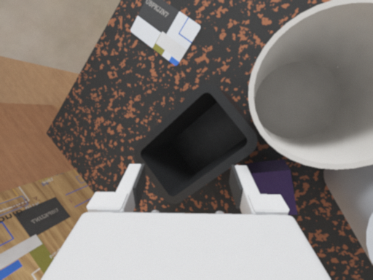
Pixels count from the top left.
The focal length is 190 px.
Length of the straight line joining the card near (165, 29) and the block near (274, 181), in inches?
Roughly 8.6 inches.
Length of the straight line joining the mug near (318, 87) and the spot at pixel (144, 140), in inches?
Roughly 7.2 inches.
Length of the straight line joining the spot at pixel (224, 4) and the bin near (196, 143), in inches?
Roughly 6.4 inches.
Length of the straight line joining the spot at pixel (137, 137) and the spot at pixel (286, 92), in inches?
Roughly 7.8 inches.
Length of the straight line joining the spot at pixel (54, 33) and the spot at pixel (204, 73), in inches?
Roughly 18.4 inches.
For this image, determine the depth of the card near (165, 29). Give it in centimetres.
Roughly 23.9 centimetres.
